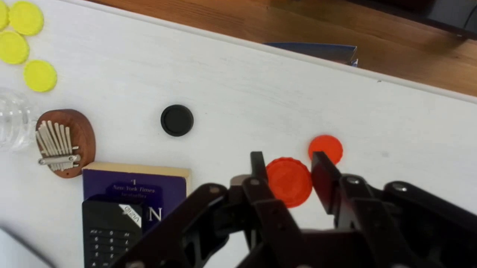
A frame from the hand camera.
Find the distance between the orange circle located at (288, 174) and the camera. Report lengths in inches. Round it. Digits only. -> 7
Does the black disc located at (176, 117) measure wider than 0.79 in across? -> yep
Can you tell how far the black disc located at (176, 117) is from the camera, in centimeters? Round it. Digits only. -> 26
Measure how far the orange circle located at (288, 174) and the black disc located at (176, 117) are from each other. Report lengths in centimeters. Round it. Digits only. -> 14
